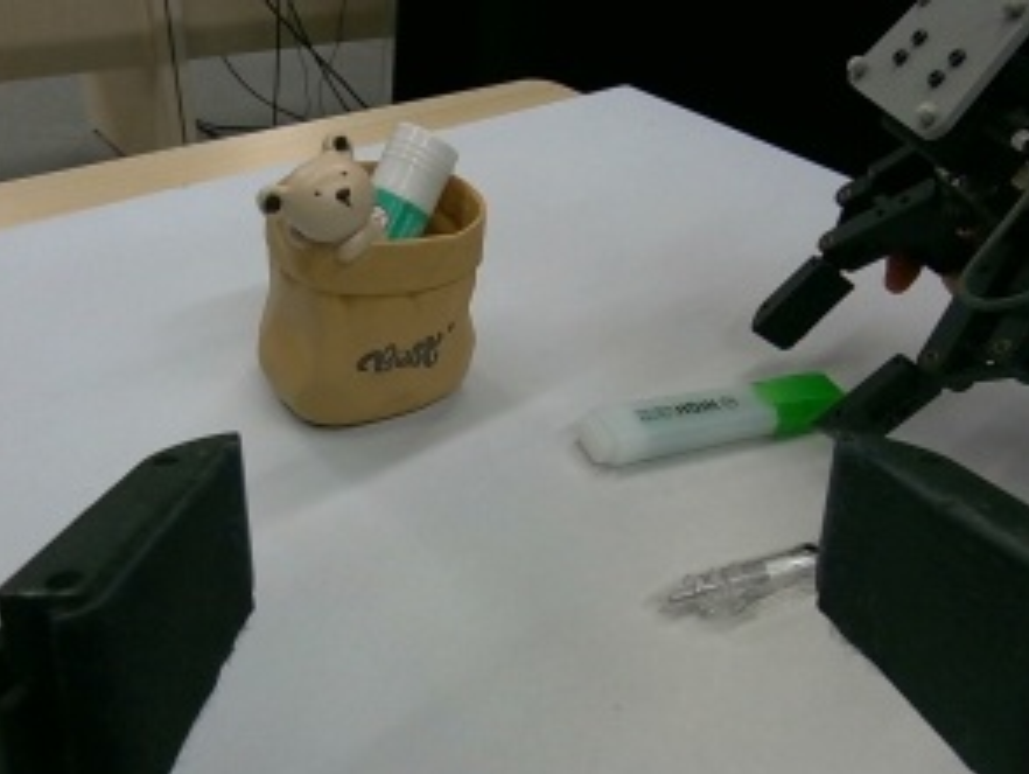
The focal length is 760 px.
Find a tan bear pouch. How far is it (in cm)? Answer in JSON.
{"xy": [365, 323], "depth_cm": 26.0}
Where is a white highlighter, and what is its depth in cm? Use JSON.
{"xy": [652, 429], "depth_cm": 28.9}
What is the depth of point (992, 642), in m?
0.073
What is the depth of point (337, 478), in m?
0.271
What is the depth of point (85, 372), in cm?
29.9
